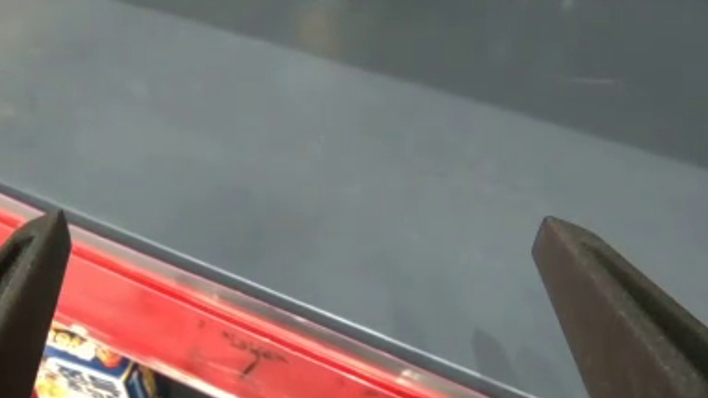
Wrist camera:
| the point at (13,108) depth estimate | 25 cm |
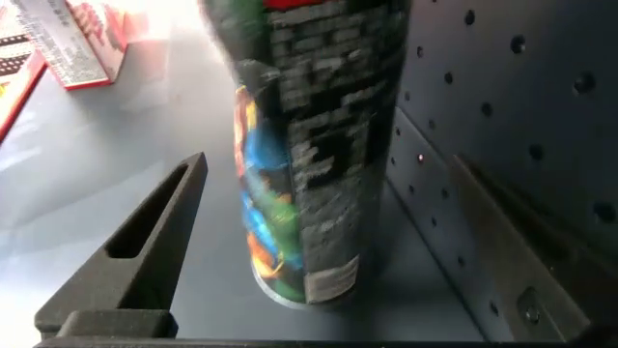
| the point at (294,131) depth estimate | 9 cm |
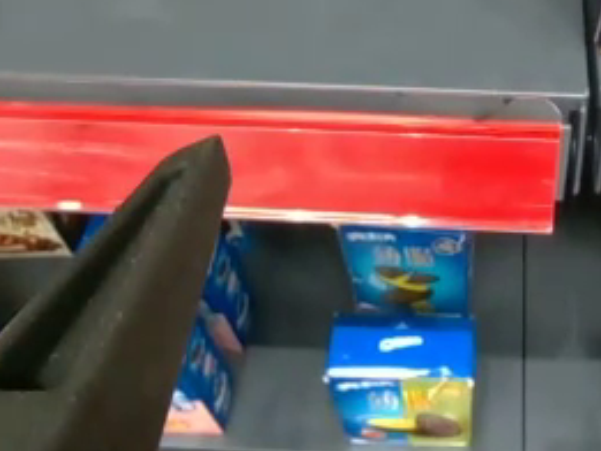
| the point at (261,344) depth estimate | 63 cm |
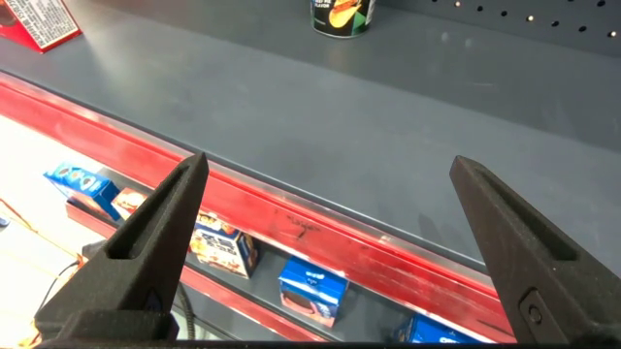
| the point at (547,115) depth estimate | 25 cm |
